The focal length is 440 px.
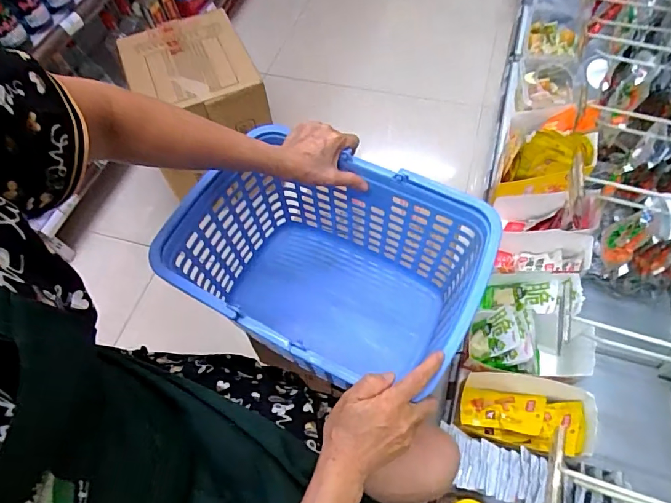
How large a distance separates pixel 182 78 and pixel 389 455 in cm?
97.5

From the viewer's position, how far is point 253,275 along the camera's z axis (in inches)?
30.86

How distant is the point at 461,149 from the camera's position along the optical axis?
163.5 cm

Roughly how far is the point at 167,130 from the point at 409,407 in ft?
1.262

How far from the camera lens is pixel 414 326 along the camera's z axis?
2.367 feet

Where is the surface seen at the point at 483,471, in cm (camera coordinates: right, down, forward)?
(24.7, 36.8, 72.9)

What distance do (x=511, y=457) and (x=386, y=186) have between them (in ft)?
1.635

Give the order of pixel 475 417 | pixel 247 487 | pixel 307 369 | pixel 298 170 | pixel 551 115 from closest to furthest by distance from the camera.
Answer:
pixel 247 487 < pixel 298 170 < pixel 307 369 < pixel 475 417 < pixel 551 115

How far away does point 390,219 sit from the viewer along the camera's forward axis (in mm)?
673

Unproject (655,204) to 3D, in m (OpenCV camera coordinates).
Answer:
(0.491, -0.072, 0.670)

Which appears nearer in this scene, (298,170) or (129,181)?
(298,170)

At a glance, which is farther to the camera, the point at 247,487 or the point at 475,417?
the point at 475,417

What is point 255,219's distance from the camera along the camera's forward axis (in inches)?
29.00

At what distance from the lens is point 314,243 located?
79.5 cm

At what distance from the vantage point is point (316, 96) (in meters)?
1.689

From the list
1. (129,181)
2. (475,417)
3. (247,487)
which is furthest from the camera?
(129,181)

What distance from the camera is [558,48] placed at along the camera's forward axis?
135.9 cm

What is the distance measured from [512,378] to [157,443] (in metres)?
0.706

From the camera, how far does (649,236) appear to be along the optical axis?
0.672 m

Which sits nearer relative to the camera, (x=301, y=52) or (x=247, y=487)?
(x=247, y=487)

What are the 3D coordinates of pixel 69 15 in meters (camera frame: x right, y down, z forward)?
(-0.660, -0.586, 1.083)

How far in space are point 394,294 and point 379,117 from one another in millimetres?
1121

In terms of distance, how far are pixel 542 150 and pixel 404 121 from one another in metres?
0.806
